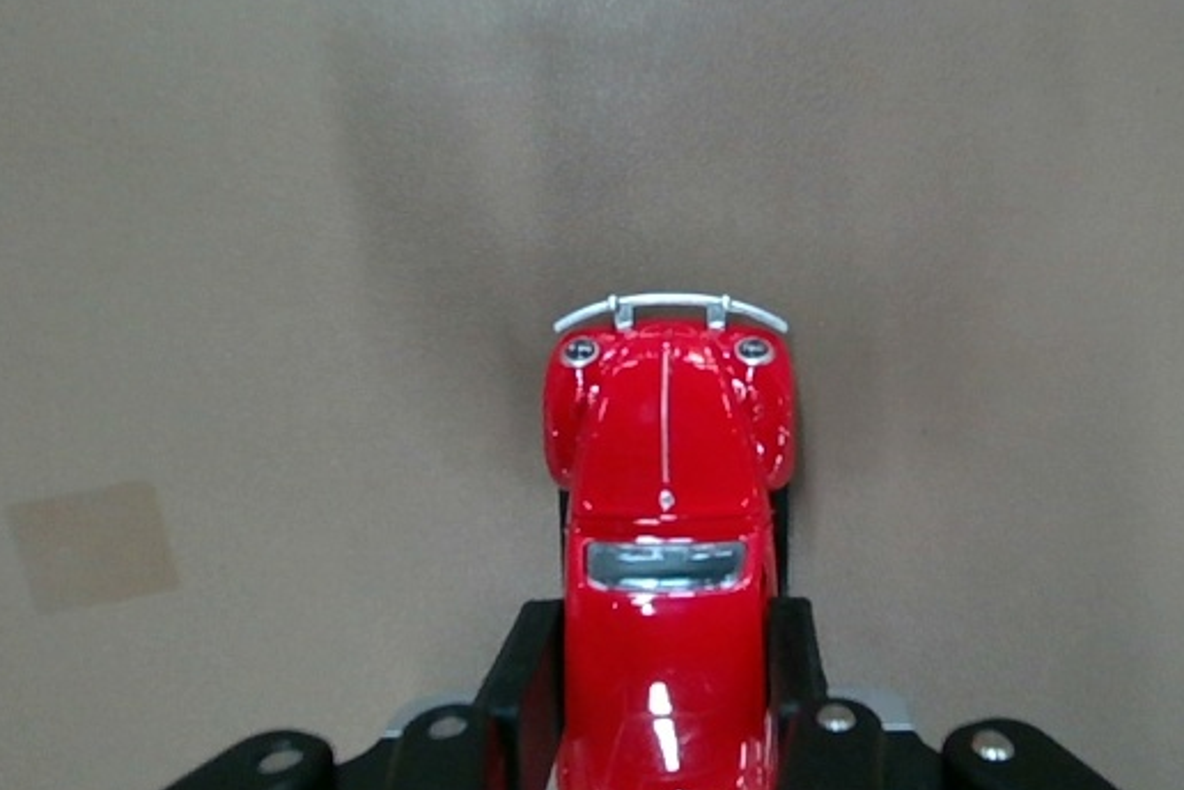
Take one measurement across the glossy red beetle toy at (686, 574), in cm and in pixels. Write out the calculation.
True size ≈ 3.5 cm
Edge pixels: (565, 574), (776, 574)
Apparent size = 776 − 565 = 211 px
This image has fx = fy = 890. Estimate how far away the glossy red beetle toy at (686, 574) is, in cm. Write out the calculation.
Depth = focal length × true size ÷ apparent size = 890 × 3.5 ÷ 211 = 14.8 cm
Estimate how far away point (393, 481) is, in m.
0.175
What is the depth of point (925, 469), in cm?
17.7
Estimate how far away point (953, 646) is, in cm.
18.2
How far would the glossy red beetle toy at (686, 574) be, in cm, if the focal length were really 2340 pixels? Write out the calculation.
Depth = focal length × true size ÷ apparent size = 2340 × 3.5 ÷ 211 = 38.8 cm
